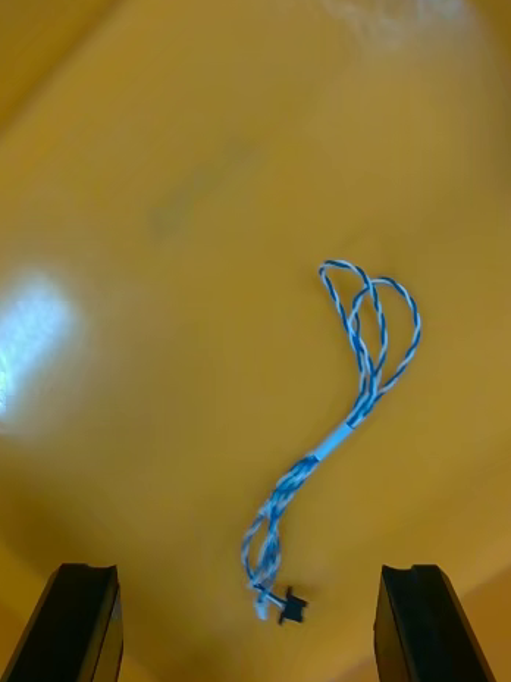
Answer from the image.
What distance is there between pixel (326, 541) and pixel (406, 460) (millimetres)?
Around 50 millimetres, point to point.
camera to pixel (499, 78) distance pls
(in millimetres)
Approximately 189 millimetres.
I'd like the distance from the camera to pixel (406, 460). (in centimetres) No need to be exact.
It's about 24 centimetres away.
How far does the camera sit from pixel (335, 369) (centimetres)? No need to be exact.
Its depth is about 23 centimetres.
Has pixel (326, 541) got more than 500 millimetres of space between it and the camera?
No.
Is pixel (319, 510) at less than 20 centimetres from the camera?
No.
